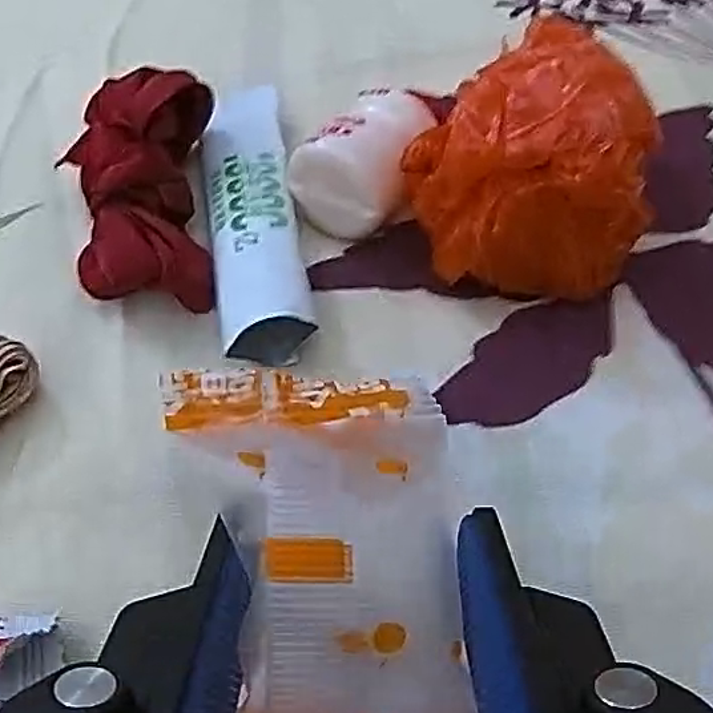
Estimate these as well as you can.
Query: Can you tell me if the bottle is right or left of the orange bag near [531, 184] in this shot?
a: left
b: right
Result: a
Query: Would a person carrying the dark red cloth near [146, 119] over to the bottle have to move it toward the right or the left side of the photo?
a: right
b: left
Result: a
Query: From what you can see, is the orange bag near [531, 184] too wide to fit between fingers opened to 27 mm?
a: No
b: Yes
Result: b
